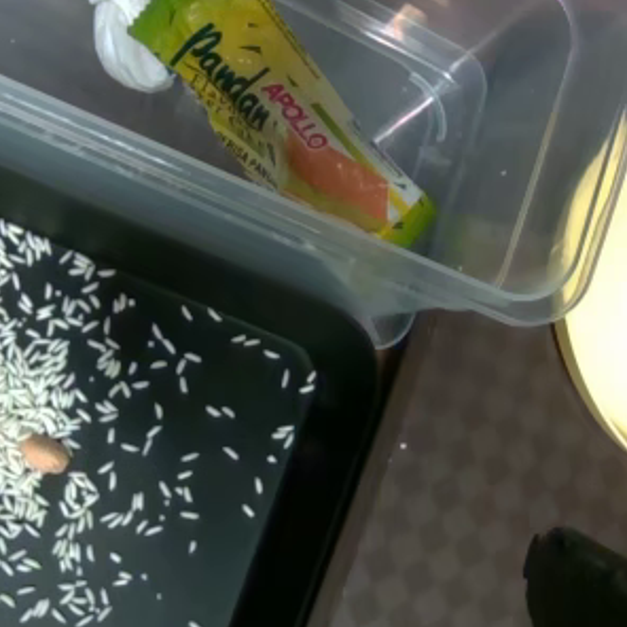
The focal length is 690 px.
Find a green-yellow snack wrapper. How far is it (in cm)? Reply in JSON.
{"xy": [212, 30], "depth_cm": 23.0}
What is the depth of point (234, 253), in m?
0.23
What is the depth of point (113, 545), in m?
0.26
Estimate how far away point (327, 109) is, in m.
0.25
